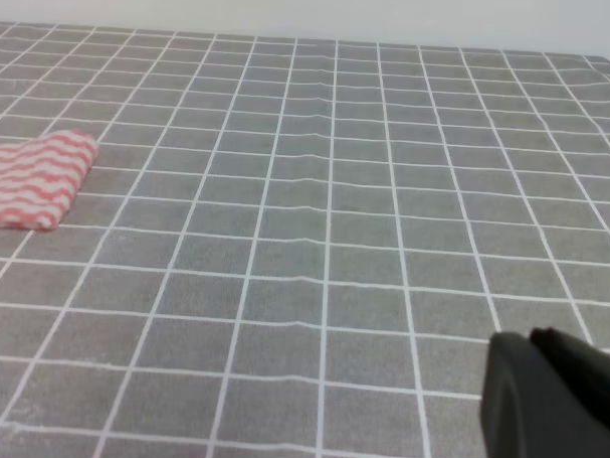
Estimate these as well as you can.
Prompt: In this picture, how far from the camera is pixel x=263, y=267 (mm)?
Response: 368 millimetres

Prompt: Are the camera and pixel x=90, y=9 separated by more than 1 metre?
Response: no

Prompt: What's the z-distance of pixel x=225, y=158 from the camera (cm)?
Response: 47.7 centimetres

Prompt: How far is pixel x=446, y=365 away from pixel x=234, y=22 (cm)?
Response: 53.9 centimetres

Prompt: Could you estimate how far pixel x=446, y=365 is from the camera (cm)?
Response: 31.0 centimetres

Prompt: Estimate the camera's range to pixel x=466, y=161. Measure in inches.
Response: 19.4 inches

